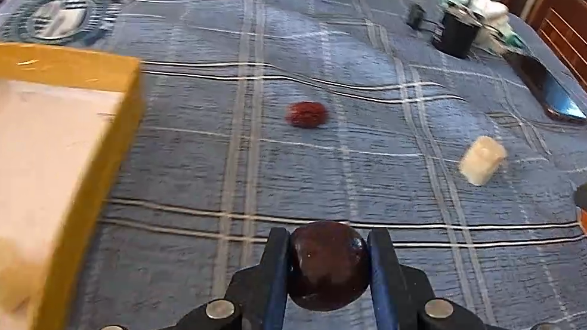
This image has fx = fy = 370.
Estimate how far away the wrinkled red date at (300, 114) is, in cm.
29.3
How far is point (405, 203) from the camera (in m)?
0.26
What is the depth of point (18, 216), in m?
0.16
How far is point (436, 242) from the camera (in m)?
0.24
